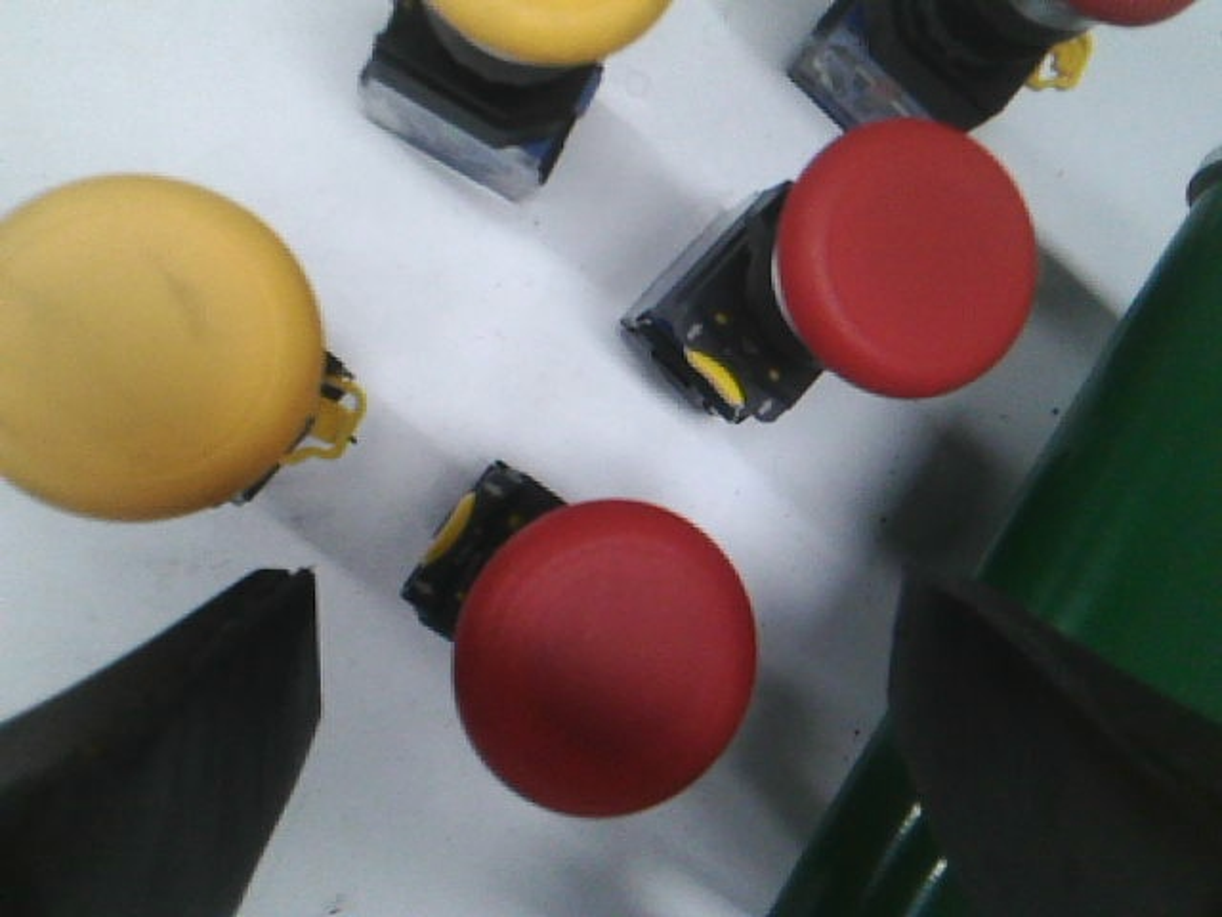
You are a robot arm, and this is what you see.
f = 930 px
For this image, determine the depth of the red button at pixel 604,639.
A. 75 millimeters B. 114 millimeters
B
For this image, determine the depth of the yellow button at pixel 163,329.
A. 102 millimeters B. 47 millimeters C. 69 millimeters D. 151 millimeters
A
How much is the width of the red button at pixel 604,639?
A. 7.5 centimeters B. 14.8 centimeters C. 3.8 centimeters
C
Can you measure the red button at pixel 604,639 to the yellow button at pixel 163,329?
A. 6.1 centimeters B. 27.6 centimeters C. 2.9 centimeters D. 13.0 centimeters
A
